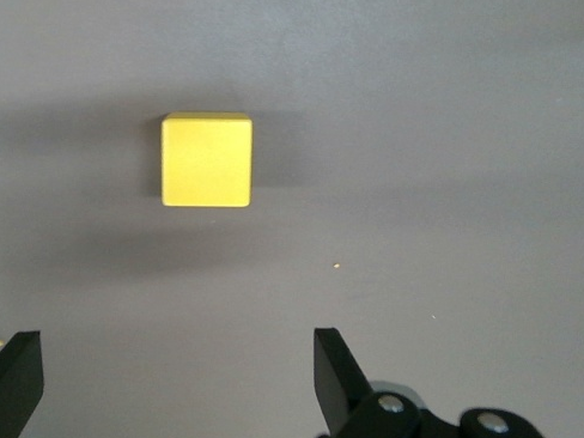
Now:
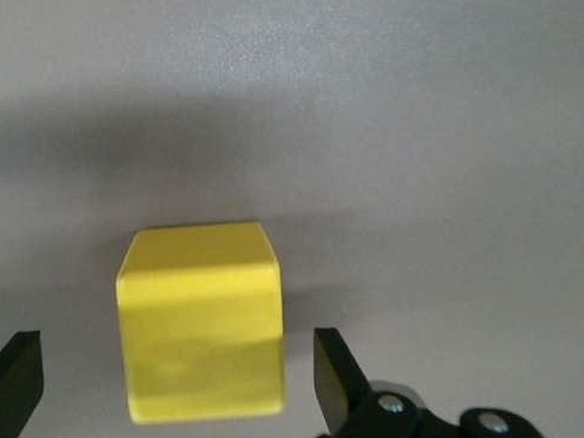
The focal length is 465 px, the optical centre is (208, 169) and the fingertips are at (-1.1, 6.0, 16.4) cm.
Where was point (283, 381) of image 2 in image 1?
[249, 187]
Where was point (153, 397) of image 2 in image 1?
[178, 190]
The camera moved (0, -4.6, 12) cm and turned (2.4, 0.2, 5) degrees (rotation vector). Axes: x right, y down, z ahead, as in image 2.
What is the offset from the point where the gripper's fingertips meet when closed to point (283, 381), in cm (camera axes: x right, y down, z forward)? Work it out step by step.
Match in image 1: (249, 187)
Lens distortion: small
Corrected for the turn = (249, 187) rotated by (-2.4, -0.2, -5) degrees = (250, 203)
Parallax in y = 203 - 381 = -178 px
Pixels from centre = 203 - 169 = 34 px
Depth = (focal length * move down - pixels from centre * move ahead) / parallax = (465 * (-4.6) - 34 * 12) / (-178) = (-2139 - 408) / (-178) = -2547 / (-178) = 14.3 cm
Right of the camera = (x - centre x) * depth / focal length = (283 - 208) * 14.3 / 465 = 2.3 cm
Down from the camera = (y - centre y) * depth / focal length = (381 - 169) * 14.3 / 465 = 6.5 cm
From the fingertips = (right, down, depth) - fingertips = (2.3, 6.5, 14.3) - (-1.1, 6.0, 16.4) = (3.4, 0.5, -2.1) cm
If I closed now, would that point be between the fingertips? maybe
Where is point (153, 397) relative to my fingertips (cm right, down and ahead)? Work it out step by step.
Match in image 1: (178, 190)
Lens distortion: small
Corrected for the turn = (178, 190) rotated by (-2.4, -0.2, -5) degrees = (179, 212)
Parallax in y = 212 - 397 = -185 px
Pixels from centre = 212 - 169 = 43 px
Depth = (focal length * move down - pixels from centre * move ahead) / parallax = (465 * (-4.6) - 43 * 12) / (-185) = (-2139 - 516) / (-185) = -2655 / (-185) = 14.4 cm
Right of the camera = (x - centre x) * depth / focal length = (153 - 208) * 14.4 / 465 = -1.7 cm
Down from the camera = (y - centre y) * depth / focal length = (397 - 169) * 14.4 / 465 = 7.1 cm
From the fingertips = (right, down, depth) - fingertips = (-1.7, 7.1, 14.4) - (-1.1, 6.0, 16.4) = (-0.6, 1.1, -2.0) cm
If I closed now, would that point be between the fingertips? yes
